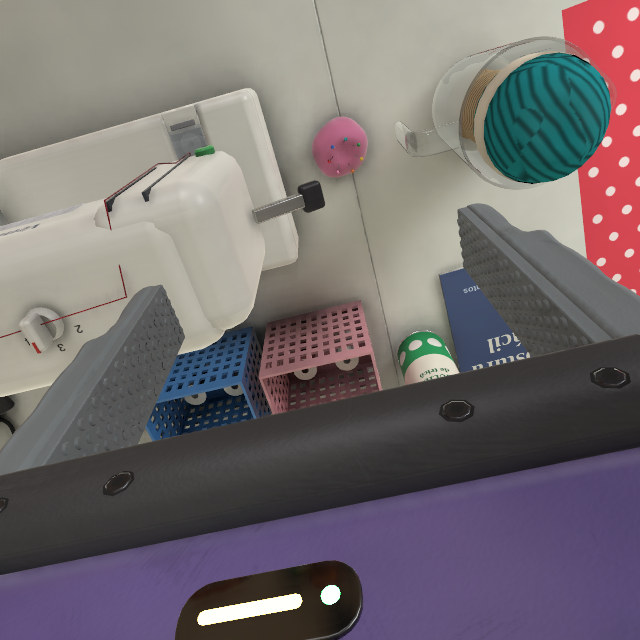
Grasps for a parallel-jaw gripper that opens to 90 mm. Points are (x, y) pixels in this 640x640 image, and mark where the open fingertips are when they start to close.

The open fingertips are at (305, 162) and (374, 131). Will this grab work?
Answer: Yes

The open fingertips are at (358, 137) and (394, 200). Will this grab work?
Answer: No

